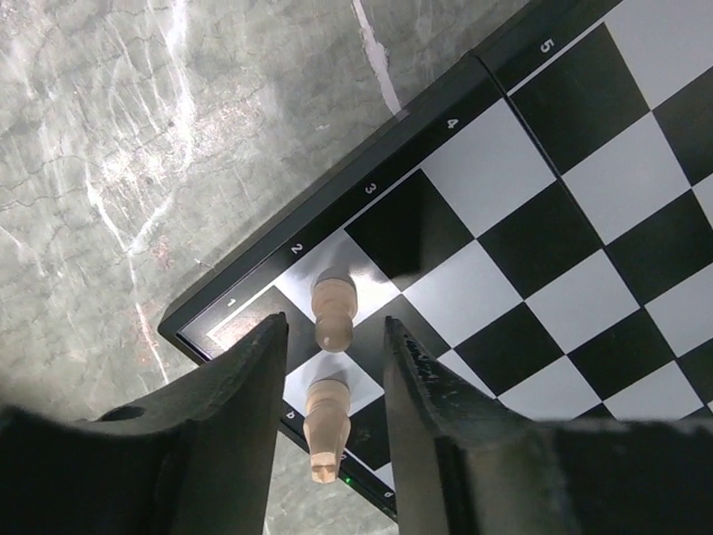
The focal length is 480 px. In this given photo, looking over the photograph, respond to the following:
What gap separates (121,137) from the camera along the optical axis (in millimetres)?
159

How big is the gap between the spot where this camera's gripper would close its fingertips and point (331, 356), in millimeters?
35

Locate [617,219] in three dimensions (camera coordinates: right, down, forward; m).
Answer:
(0.088, -0.016, 0.161)

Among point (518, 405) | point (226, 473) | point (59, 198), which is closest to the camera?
point (226, 473)

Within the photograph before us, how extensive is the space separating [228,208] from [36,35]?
0.251ft

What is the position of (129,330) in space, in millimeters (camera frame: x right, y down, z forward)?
(-91, 25, 192)

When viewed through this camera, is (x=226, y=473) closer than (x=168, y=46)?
Yes

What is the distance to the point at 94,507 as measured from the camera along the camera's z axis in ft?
0.165

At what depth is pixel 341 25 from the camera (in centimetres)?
14.7

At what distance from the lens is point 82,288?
0.600ft

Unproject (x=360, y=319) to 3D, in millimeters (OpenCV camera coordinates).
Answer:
(1, 19, 174)

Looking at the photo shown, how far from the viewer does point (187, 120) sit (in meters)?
0.157

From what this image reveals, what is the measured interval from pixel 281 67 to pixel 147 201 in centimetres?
6.6

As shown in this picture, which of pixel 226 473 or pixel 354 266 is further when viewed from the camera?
pixel 354 266

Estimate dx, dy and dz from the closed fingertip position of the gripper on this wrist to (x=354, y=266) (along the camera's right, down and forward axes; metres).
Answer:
(0.006, -0.019, 0.016)

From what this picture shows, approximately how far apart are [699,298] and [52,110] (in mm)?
234

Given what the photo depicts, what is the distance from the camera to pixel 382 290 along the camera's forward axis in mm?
169

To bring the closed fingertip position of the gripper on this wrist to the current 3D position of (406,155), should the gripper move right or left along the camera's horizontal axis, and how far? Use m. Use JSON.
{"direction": "right", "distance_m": 0.022}

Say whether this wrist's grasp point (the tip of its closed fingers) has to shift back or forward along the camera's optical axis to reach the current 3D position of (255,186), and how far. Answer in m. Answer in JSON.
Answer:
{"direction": "forward", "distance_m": 0.019}

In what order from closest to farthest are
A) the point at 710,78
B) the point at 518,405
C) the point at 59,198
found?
the point at 710,78 → the point at 59,198 → the point at 518,405

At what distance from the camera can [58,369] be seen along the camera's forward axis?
199 millimetres

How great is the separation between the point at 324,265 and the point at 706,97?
129mm

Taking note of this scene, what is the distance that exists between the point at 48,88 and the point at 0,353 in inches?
4.45

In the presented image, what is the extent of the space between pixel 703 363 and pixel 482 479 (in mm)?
189

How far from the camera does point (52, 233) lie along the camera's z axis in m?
0.173

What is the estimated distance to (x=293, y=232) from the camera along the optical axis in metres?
0.159
